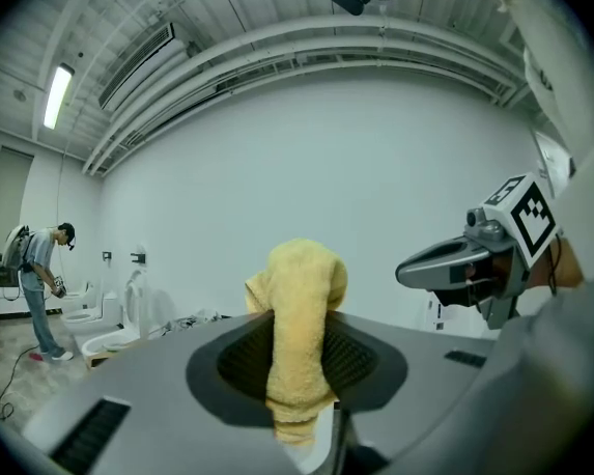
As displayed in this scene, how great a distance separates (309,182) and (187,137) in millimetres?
1254

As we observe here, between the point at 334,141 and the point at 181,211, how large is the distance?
1208 millimetres

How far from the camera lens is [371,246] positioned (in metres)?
0.80

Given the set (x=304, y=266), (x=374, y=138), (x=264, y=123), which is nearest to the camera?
(x=304, y=266)

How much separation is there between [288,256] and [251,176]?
0.97 m

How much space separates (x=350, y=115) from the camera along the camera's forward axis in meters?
0.86

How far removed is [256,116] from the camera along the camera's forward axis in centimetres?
98.0

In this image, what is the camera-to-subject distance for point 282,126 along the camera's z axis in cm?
93.7

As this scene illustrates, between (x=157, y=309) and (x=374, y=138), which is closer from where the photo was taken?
(x=374, y=138)

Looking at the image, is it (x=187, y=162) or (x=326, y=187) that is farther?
(x=187, y=162)

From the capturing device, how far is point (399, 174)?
79.4cm

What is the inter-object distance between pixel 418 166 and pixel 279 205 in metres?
0.89

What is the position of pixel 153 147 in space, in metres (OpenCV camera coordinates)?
(-1.582, -0.994, 1.200)

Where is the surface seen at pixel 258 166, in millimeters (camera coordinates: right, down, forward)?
(-248, -464, 944)

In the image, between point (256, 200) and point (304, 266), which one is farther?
point (256, 200)

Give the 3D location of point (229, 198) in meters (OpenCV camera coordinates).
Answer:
(-0.445, -0.257, 0.964)

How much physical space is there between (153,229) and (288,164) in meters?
1.30

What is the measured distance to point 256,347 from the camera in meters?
0.08

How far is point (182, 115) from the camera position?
1037 millimetres

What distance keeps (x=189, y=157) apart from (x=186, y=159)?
37 mm

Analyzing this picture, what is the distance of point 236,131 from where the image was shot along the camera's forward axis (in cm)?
99.9

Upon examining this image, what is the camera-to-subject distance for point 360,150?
0.84 metres

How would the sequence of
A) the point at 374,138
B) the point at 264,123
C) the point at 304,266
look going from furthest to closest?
the point at 264,123
the point at 374,138
the point at 304,266
